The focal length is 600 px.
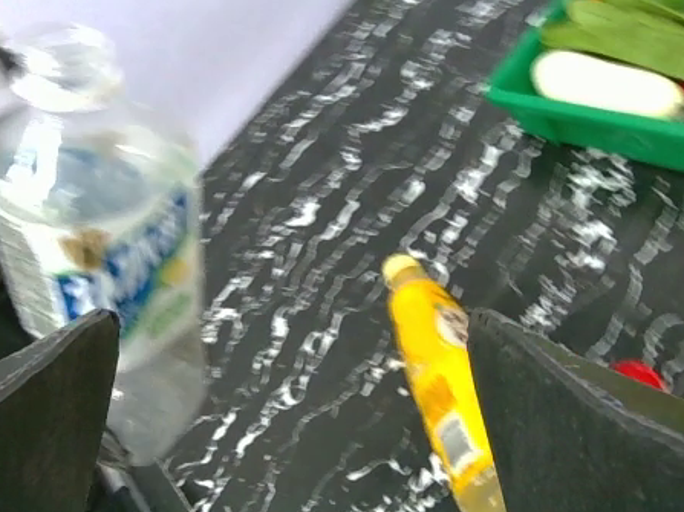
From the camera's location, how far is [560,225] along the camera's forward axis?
499 millimetres

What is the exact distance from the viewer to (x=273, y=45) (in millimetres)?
879

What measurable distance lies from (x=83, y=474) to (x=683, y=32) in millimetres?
503

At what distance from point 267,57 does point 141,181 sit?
74.0cm

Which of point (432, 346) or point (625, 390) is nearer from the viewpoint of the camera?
point (625, 390)

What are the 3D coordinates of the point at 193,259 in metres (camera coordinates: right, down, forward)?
(-0.057, 0.001, 0.225)

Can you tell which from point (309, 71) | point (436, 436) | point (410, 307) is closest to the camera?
point (436, 436)

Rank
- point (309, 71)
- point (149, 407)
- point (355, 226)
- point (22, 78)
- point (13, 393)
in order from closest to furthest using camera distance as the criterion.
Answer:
point (13, 393)
point (22, 78)
point (149, 407)
point (355, 226)
point (309, 71)

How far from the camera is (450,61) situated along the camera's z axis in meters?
0.69

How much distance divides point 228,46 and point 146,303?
70.4 centimetres

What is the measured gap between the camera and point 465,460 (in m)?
0.36

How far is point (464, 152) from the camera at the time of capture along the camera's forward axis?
599 mm

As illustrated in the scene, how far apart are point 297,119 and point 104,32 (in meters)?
0.27

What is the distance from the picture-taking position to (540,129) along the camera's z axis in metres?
0.54

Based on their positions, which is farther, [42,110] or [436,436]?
[436,436]

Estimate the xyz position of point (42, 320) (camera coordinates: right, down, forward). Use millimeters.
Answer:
(-113, 24, 218)

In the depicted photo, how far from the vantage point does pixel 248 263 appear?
673mm

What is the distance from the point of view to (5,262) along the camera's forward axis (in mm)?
206

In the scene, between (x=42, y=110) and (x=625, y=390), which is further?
(x=42, y=110)

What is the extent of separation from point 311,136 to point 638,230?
40.8 cm

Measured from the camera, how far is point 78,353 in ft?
0.39

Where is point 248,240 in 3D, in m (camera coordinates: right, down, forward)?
(-0.110, -0.018, 0.696)

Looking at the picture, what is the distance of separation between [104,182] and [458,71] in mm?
559
